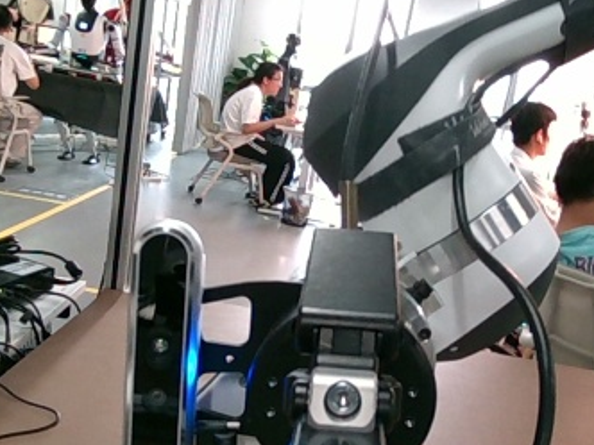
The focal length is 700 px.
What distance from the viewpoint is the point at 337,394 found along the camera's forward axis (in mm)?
185

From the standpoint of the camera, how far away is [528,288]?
1.328 feet

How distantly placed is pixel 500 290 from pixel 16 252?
119.2cm

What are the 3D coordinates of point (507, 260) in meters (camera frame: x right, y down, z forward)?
(0.127, 0.023, 0.407)

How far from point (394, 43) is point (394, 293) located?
24.6 cm

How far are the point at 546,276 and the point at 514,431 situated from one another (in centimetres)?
76.0

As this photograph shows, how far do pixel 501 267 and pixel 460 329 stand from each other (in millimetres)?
50

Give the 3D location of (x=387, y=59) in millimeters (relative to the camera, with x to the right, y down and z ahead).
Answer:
(56, -98, 425)

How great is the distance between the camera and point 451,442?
1024mm

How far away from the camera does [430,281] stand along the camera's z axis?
41.3 cm

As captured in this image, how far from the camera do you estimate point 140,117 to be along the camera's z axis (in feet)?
4.624

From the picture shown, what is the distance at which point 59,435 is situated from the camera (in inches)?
34.93

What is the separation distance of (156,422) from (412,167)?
0.206 meters

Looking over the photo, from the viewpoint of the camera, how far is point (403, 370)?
11.40 inches

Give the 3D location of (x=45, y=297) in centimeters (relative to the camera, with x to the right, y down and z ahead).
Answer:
(-46.0, 14.1, 132.1)

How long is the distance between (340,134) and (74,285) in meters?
1.102

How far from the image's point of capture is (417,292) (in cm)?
41.4

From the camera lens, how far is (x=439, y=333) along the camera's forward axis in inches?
16.34
